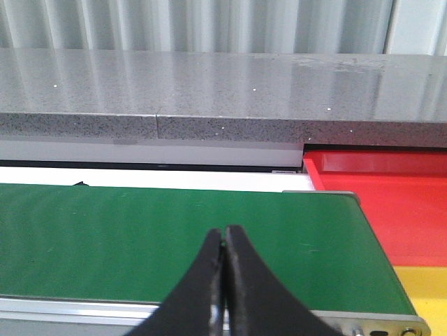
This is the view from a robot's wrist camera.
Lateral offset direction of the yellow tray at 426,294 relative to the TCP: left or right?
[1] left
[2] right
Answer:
2
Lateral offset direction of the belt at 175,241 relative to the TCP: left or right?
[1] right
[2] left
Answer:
2
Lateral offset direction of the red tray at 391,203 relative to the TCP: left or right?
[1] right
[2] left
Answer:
1
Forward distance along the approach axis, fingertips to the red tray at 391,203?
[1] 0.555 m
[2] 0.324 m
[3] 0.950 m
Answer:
2
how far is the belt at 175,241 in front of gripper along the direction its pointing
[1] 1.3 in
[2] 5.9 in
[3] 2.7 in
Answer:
2
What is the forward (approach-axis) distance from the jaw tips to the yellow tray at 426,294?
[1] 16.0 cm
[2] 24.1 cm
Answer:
1
